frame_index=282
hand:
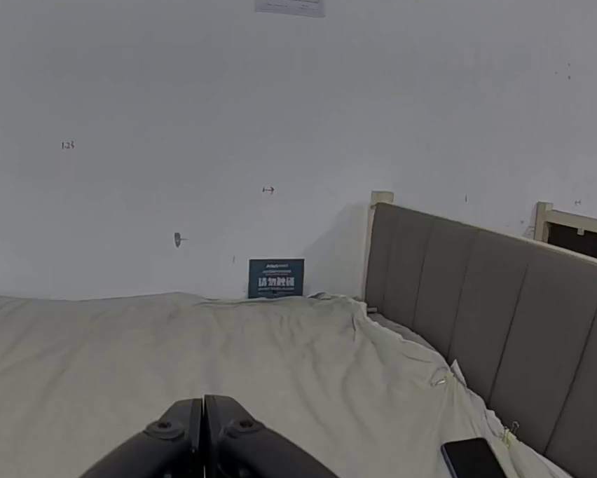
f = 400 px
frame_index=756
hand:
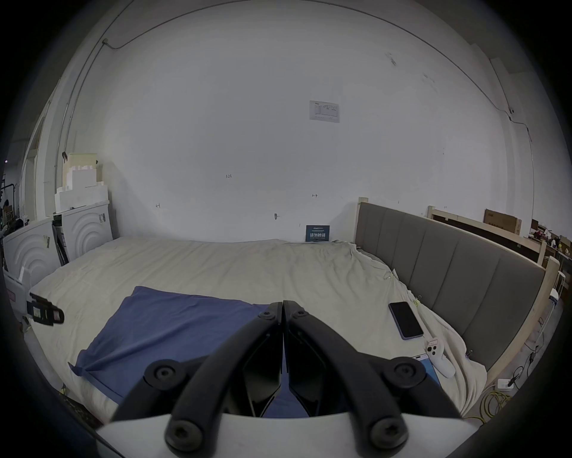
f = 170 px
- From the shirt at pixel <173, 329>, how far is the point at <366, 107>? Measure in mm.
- about 1691 mm
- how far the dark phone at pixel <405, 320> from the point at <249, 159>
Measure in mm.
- about 1213 mm
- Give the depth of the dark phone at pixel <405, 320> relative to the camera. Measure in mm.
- about 404 mm
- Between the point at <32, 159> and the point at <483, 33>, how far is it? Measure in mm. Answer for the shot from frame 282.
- about 1643 mm
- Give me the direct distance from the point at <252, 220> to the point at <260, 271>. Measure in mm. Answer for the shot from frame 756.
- about 529 mm
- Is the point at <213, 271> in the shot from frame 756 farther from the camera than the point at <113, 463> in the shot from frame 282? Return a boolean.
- true
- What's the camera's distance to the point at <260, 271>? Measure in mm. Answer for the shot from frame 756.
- about 747 mm
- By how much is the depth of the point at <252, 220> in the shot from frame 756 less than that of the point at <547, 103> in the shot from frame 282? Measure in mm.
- 254 mm
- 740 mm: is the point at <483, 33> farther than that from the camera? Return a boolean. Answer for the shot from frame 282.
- true
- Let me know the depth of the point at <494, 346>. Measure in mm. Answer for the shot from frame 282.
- about 645 mm
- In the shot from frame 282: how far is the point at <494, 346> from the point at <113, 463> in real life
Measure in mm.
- about 709 mm
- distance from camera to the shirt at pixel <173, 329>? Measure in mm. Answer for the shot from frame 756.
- about 362 mm
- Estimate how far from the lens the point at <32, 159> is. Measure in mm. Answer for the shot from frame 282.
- about 983 mm
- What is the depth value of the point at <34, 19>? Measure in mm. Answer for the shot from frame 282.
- about 896 mm
